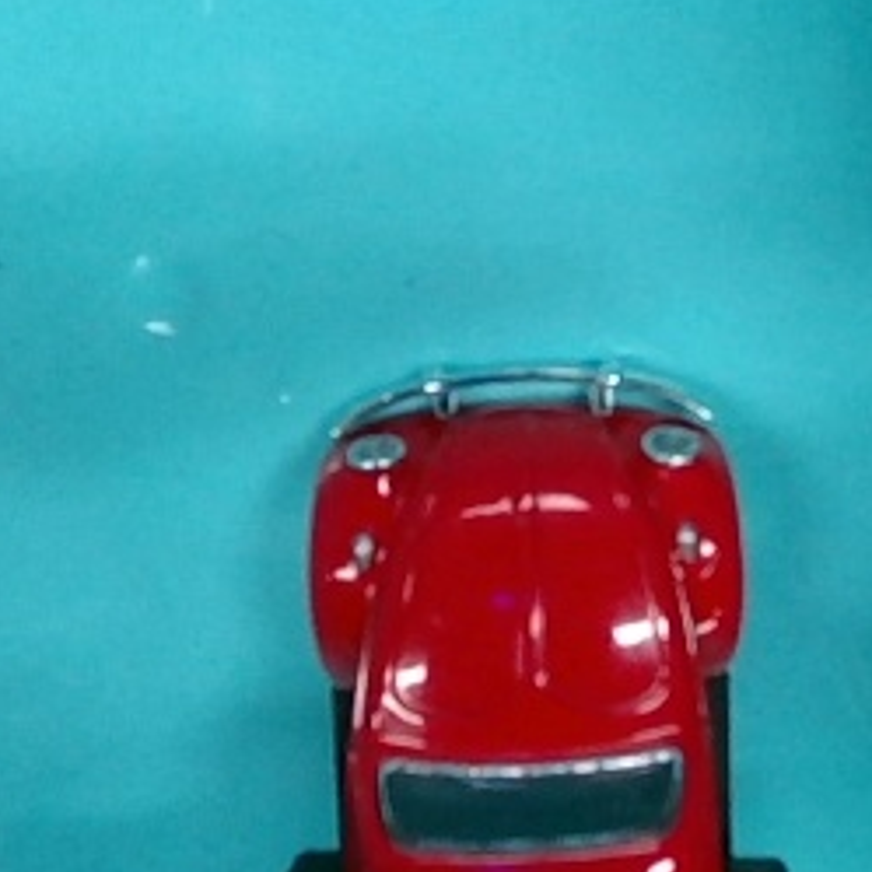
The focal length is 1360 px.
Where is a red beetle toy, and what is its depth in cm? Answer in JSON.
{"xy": [527, 789], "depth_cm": 12.4}
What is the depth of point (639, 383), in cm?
15.5
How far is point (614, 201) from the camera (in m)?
0.147
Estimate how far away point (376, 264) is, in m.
0.147
